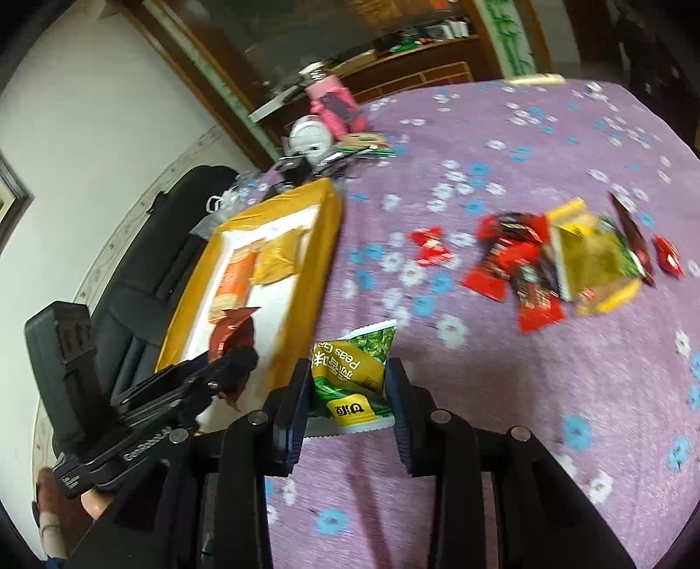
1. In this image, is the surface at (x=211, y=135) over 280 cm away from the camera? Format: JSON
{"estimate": false}
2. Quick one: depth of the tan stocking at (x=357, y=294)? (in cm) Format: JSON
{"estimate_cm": null}
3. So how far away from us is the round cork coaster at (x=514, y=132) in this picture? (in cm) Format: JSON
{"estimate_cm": null}
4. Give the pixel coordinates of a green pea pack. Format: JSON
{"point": [355, 377]}
